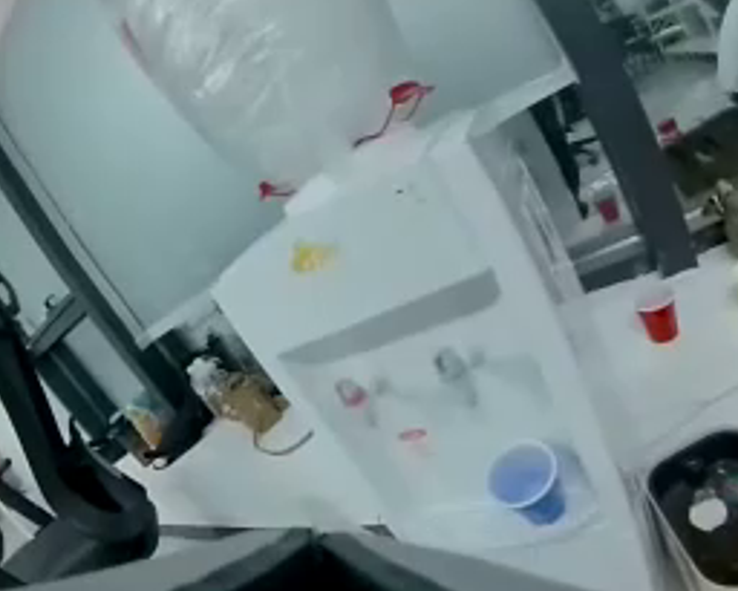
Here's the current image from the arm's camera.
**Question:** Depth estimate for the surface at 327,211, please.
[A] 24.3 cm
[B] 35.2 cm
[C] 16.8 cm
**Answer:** B

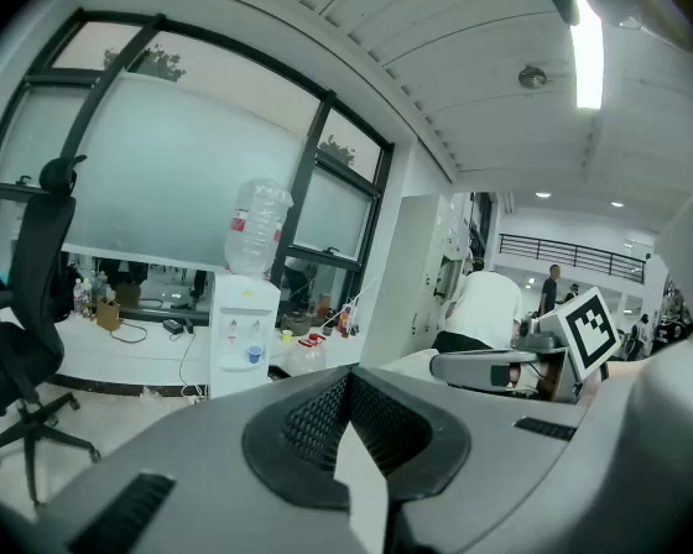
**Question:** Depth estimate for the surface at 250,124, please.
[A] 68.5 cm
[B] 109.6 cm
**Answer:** B

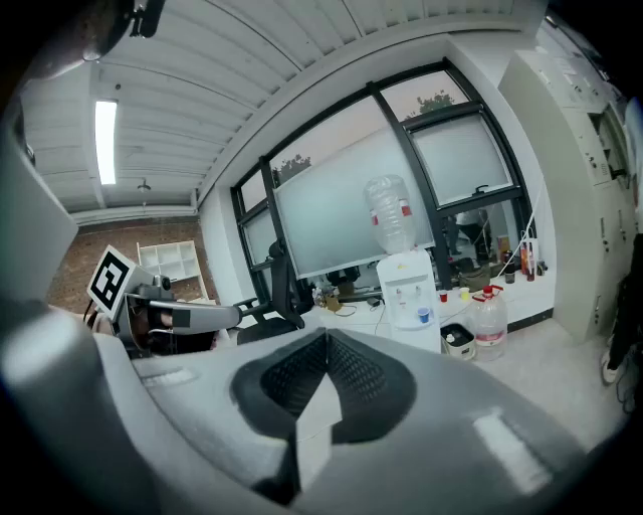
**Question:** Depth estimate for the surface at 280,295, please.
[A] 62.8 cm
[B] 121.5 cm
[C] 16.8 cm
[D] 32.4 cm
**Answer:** B

